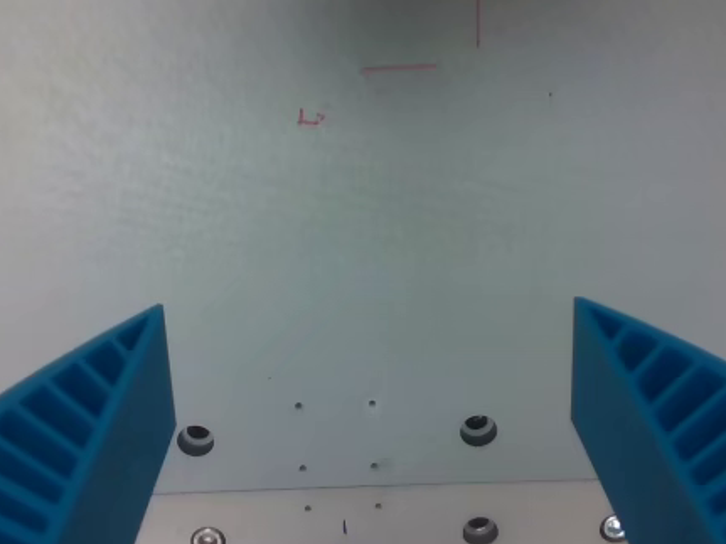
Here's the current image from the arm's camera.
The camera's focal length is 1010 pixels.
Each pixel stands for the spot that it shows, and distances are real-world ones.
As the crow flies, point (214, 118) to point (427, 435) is 15 centimetres.
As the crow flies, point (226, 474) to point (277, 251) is 10 centimetres.
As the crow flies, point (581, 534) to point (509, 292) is 12 centimetres.
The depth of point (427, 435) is 40 centimetres.
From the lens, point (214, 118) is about 34 centimetres away.
